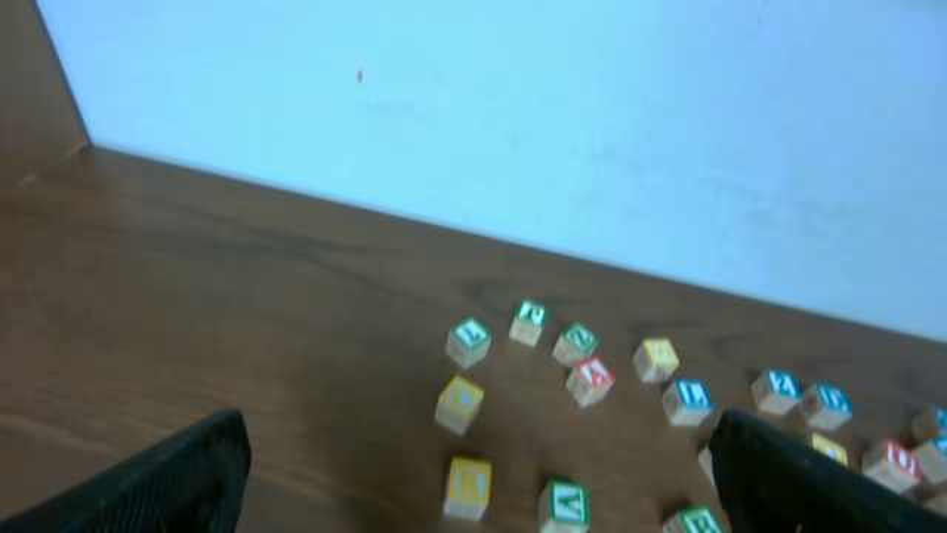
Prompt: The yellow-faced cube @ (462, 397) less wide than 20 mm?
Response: No.

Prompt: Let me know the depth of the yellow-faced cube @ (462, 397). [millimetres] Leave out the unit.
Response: 405

